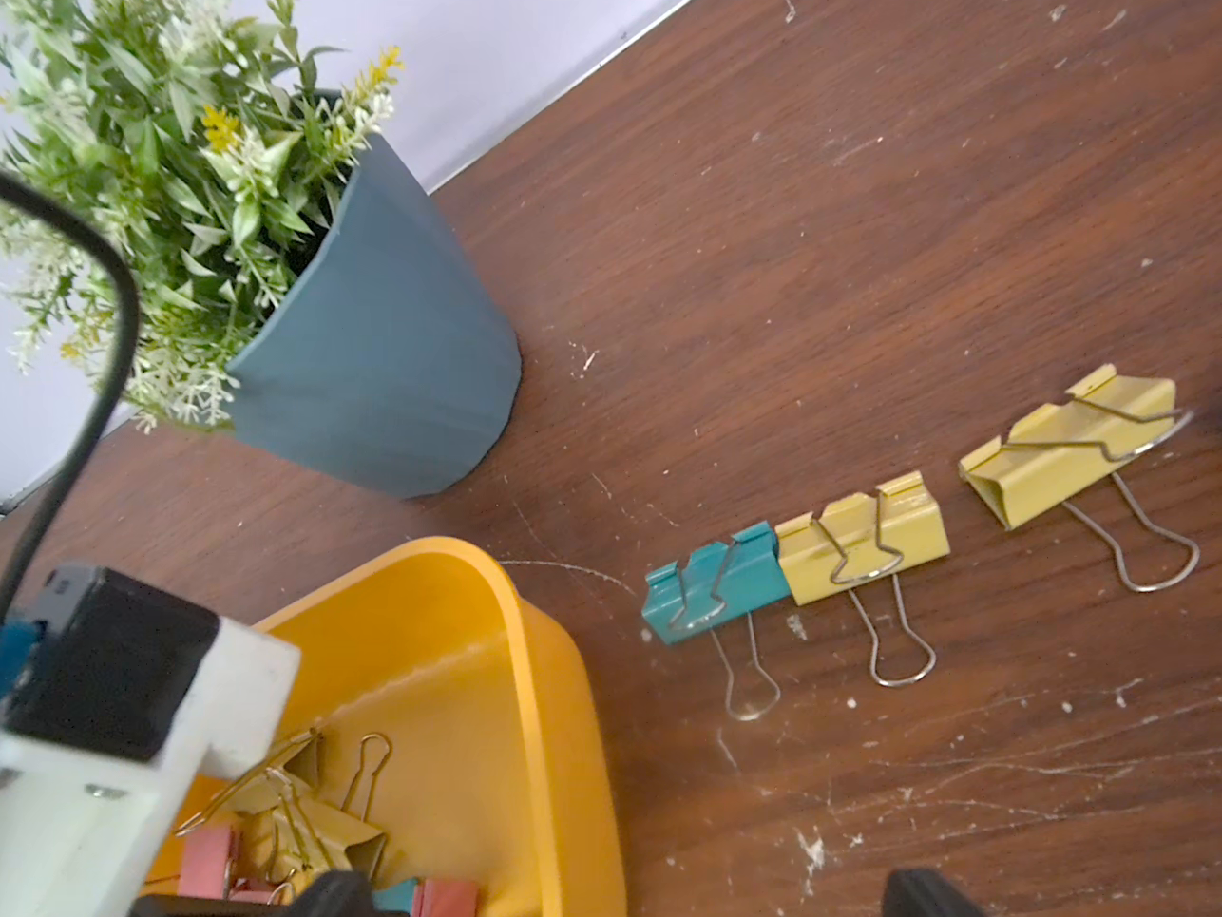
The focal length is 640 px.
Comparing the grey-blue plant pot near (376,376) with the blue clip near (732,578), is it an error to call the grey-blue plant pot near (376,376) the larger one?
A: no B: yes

A: no

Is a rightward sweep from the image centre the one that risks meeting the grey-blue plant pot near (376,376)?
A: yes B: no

B: no

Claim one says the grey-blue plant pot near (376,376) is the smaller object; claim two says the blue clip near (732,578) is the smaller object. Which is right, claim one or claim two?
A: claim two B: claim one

A: claim two

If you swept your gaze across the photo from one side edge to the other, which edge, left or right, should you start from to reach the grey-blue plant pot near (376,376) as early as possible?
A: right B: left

B: left

